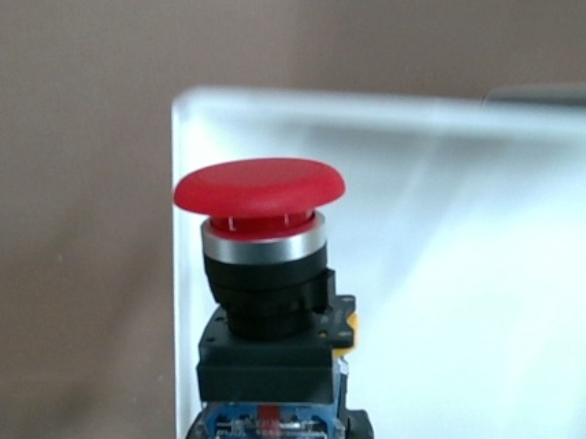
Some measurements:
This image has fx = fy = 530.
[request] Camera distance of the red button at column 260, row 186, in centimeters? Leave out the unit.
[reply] 11.7
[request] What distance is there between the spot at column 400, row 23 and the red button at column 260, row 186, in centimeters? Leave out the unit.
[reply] 25.8
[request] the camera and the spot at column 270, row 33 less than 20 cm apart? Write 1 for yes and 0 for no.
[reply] 0
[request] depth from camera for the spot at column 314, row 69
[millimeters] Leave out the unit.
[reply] 337
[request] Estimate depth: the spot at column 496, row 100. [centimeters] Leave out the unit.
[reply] 34.7
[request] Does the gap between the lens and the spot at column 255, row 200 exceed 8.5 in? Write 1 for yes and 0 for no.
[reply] 0
